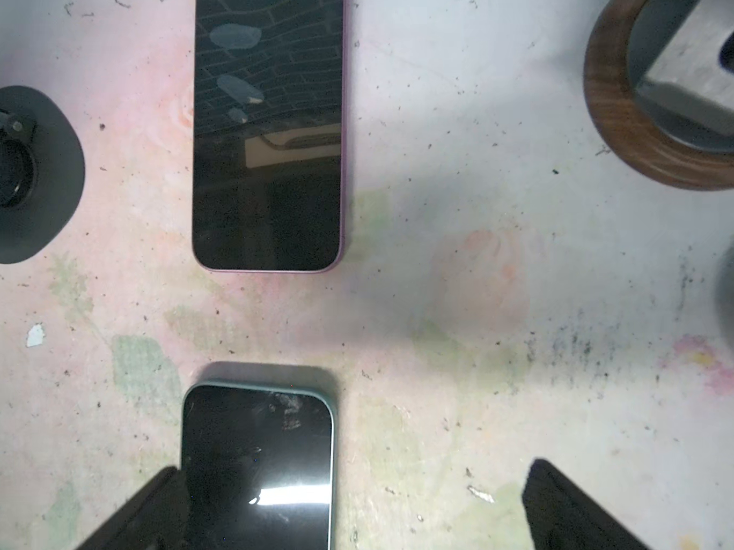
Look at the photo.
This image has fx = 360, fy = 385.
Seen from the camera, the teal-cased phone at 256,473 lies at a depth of 160 millimetres.
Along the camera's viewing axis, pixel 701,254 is 155 millimetres out.
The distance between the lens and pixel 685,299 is 155 millimetres.
